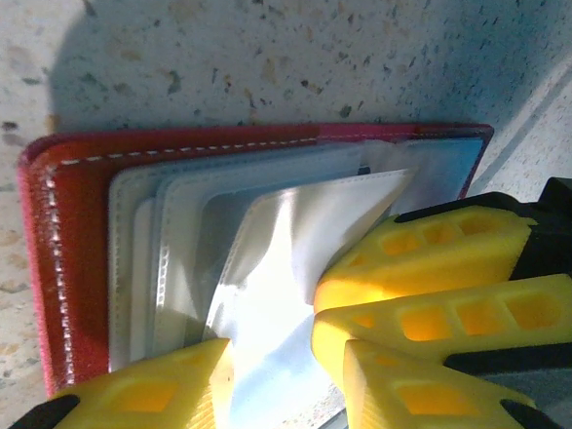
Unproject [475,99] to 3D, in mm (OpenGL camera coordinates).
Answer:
(68, 41, -137)

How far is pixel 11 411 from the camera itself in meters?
0.073

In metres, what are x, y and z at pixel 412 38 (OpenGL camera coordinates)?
(0.032, 0.045, -0.096)

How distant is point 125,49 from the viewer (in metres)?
0.055

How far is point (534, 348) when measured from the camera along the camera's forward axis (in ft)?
0.248

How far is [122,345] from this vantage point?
7.6 centimetres

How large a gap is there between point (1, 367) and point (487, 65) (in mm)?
157

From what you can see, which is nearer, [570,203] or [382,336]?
[382,336]

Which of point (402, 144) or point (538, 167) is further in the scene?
point (538, 167)

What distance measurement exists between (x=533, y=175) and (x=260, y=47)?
24.7 cm

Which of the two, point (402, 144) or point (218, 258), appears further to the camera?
point (402, 144)

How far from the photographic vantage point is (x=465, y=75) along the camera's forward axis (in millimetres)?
123

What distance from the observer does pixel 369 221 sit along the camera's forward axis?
0.119 metres

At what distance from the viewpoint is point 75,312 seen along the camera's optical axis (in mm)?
66

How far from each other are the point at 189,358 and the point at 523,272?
97 millimetres

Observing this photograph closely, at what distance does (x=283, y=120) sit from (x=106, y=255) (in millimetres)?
44

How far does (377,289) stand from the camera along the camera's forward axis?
4.47 inches
